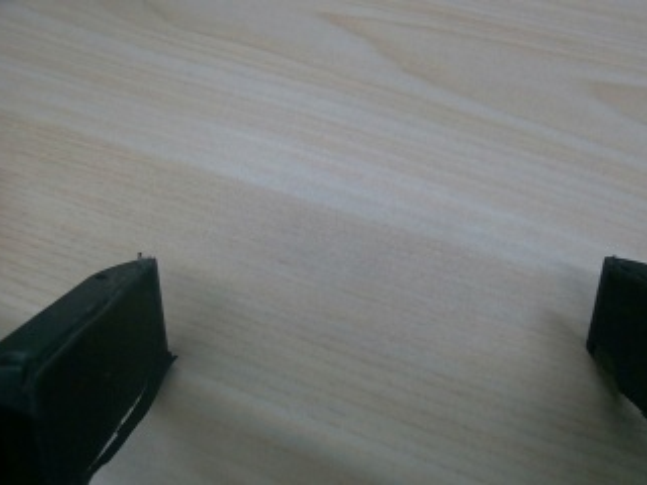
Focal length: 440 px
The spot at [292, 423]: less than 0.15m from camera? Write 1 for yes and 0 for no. 1
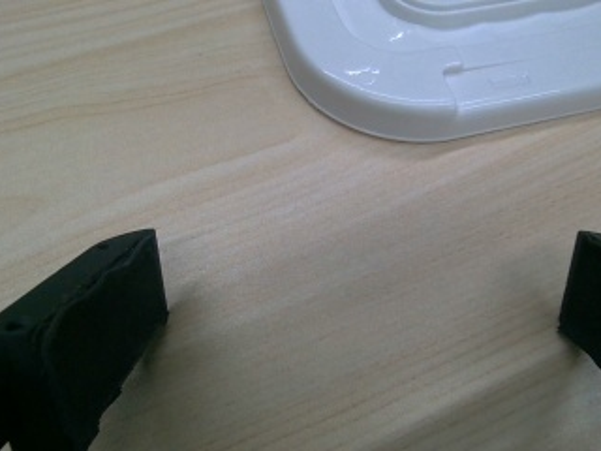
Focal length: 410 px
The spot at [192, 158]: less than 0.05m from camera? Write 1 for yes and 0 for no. 0
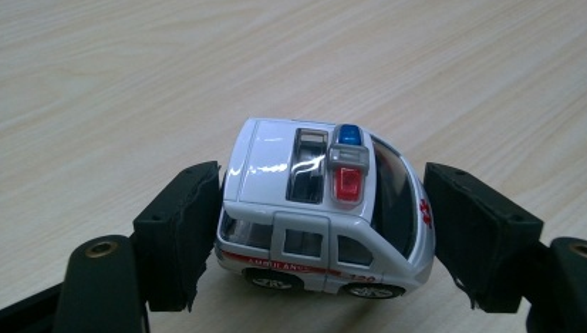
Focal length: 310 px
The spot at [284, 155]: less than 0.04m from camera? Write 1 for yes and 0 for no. 0
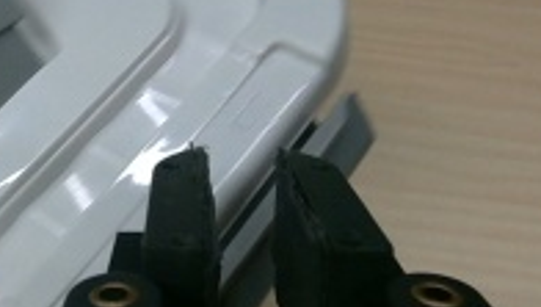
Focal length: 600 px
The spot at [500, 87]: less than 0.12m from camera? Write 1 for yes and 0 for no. 0
